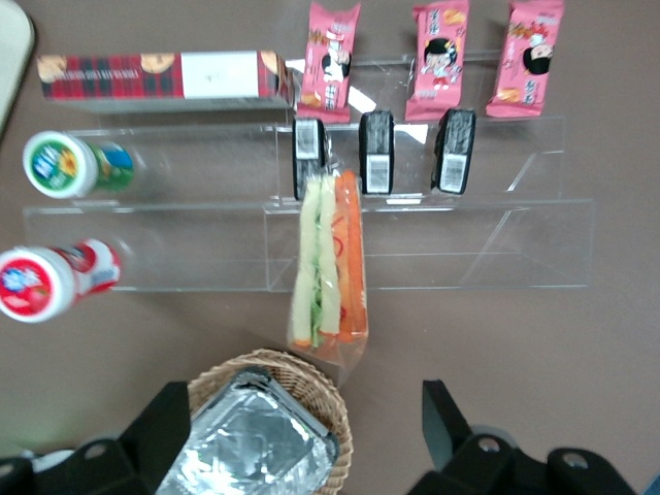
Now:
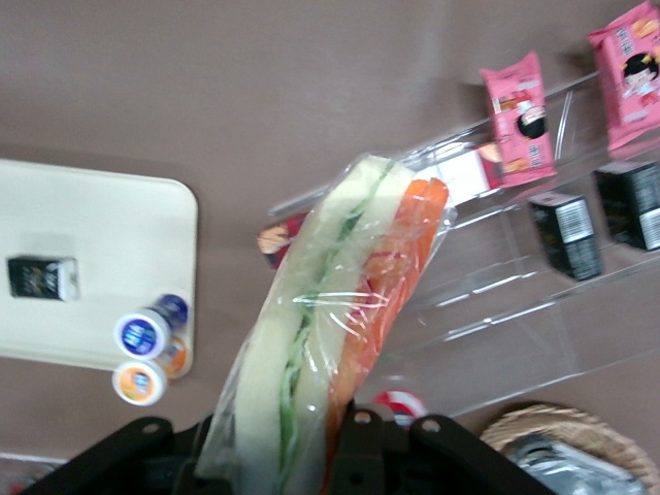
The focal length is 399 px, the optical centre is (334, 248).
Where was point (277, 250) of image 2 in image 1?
[52, 81]
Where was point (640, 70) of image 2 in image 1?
[440, 53]
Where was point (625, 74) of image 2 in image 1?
[427, 51]
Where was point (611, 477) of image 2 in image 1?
[309, 427]
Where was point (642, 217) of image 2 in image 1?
[367, 159]
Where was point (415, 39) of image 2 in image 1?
out of view
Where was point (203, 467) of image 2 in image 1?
on the gripper
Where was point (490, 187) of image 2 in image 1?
[260, 93]
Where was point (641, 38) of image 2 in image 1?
[448, 25]
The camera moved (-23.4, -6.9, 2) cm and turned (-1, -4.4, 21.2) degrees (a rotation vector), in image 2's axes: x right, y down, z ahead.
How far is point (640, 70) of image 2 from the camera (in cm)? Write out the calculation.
Same point in image 1: (440, 53)
Lens distortion: small
With the camera's turn undone = (440, 53) rotated by (1, 4.4, -21.2) degrees = (392, 10)
Disparity in x = 392 - 640 = -248 px
Pixels from centre = 392 - 334 = 58 px
Depth = (focal length · move right - pixels from centre · move ahead) / disparity = (399 · (-23.4) - 58 · 2) / (-248) = (-9336.6 - 116) / (-248) = -9452.6 / (-248) = 38.1 cm
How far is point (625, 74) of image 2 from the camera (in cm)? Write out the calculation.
Same point in image 1: (427, 51)
Lens distortion: small
With the camera's turn undone = (427, 51) rotated by (1, 4.4, -21.2) degrees = (379, 13)
Disparity in x = 379 - 625 = -246 px
Pixels from centre = 379 - 334 = 45 px
Depth = (focal length · move right - pixels from centre · move ahead) / disparity = (399 · (-23.4) - 45 · 2) / (-246) = (-9336.6 - 90) / (-246) = -9426.6 / (-246) = 38.3 cm
